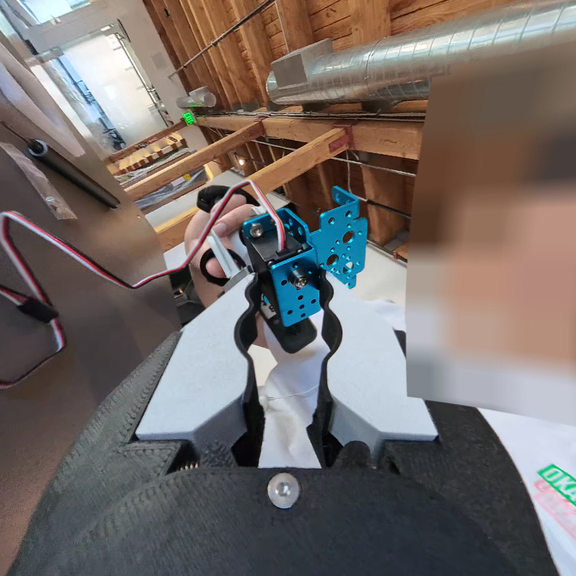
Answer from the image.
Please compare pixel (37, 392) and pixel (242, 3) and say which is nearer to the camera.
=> Pixel (37, 392) and pixel (242, 3) differ in depth, and the closer of them is pixel (37, 392).
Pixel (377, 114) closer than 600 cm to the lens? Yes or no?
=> yes
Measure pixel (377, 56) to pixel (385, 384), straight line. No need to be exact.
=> Pixel (377, 56) and pixel (385, 384) sit about 250 cm from each other.
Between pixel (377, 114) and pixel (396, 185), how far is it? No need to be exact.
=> The actual distance between pixel (396, 185) and pixel (377, 114) is close to 85 cm.
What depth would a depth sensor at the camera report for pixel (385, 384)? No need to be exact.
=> From where the picture was taken, pixel (385, 384) is about 7 cm away.
